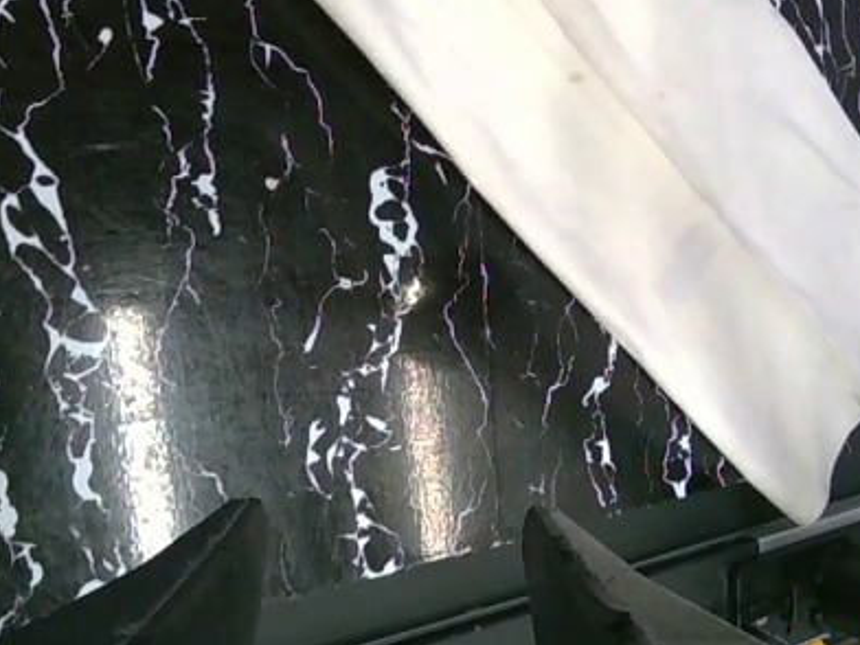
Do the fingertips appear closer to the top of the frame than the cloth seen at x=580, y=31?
no
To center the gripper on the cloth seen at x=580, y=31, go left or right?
right
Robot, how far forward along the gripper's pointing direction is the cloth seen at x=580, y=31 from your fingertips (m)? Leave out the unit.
0.361
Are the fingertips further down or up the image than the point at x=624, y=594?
up
